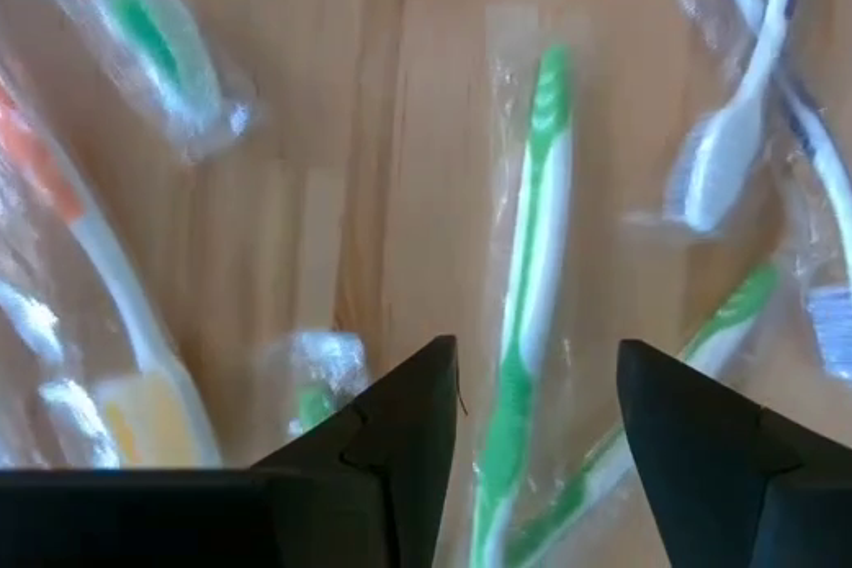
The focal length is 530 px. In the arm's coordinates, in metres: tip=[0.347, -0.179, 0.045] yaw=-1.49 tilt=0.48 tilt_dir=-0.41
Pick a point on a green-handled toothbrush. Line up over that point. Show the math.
Green-handled toothbrush: at (525, 290)
Where the gripper would land: (510, 361)
Error right in the image ≈ 0.003 m
Error up in the image ≈ 0.017 m
Image right, in the arm's axes = (cos(yaw), sin(yaw)) = (cos(-1.49), sin(-1.49)) = (0.081, -0.997)
Image up, in the arm's axes = (-sin(yaw), cos(yaw)) = (0.997, 0.081)
Move = error right · image right + error up · image up = 0.003 · (0.081, -0.997) + 0.017 · (0.997, 0.081) = (0.017, -0.002) m
Target = tip + move = (0.347, -0.179) + (0.017, -0.002) = (0.364, -0.181) m
Distance to move = √(0.017² + (-0.002)²) = 0.017 m
Already lined up (within 0.02 m)? 0.017 < 0.02, so yes
